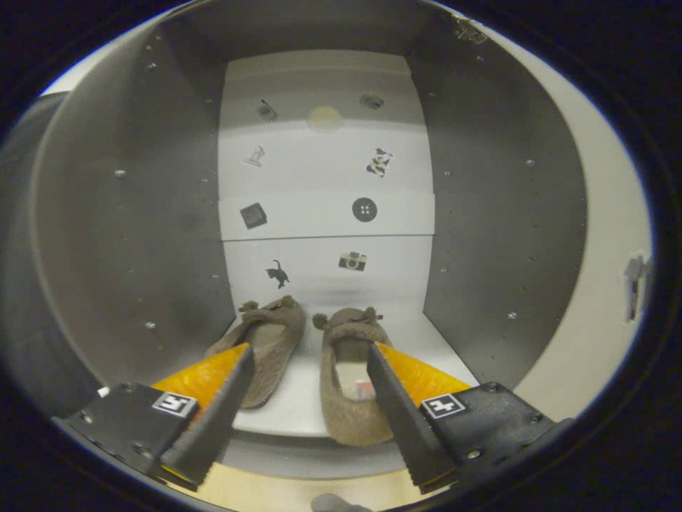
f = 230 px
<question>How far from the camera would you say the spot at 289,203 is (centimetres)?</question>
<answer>37</answer>
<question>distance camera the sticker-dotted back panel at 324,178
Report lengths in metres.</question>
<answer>0.37</answer>
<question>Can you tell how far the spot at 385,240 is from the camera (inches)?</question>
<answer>16</answer>
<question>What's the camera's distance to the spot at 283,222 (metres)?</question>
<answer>0.38</answer>
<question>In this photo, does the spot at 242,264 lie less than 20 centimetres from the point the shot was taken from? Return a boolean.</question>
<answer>false</answer>
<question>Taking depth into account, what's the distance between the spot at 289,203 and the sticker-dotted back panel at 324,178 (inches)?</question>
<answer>3</answer>
